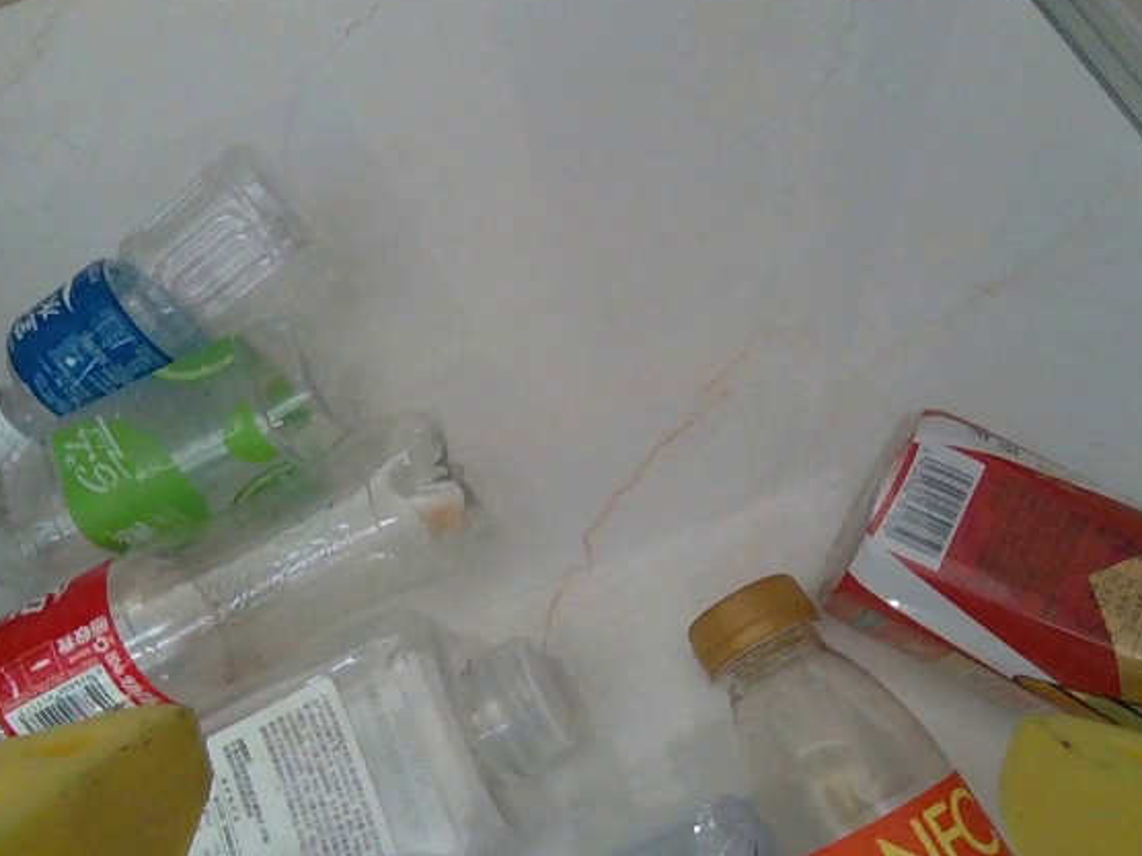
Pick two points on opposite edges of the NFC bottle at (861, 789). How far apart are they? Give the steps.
Actual span ≈ 5.3 cm
Opposite edges: (774, 839), (937, 747)
Apparent span = √((937 − 774)² + (839 − 747)²) = 187 px
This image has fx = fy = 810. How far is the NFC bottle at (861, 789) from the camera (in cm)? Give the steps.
Distance = focal length × actual span / apparent span = 810 × 5.3 / 187 = 23.0 cm
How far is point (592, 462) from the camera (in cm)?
31.3
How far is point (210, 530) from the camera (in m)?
0.284
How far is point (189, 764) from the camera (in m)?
0.092
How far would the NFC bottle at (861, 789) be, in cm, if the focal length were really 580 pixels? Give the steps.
Distance = focal length × actual span / apparent span = 580 × 5.3 / 187 = 16.4 cm
